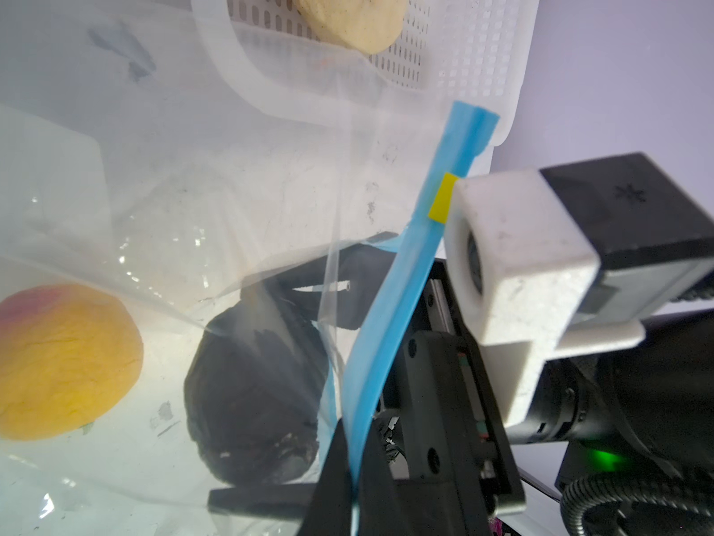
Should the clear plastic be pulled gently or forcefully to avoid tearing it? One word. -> Gently
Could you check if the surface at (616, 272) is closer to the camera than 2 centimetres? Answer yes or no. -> no
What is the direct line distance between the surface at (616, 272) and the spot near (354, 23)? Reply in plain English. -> My estimate is 23.7 centimetres.
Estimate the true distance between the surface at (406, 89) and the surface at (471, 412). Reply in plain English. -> Roughly 34.3 centimetres.
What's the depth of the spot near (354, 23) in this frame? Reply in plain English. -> Roughly 21.4 centimetres.
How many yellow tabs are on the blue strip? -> Just one
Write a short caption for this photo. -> A robot gripper handles a clear plastic bag with a blue zip strip above a white surface.
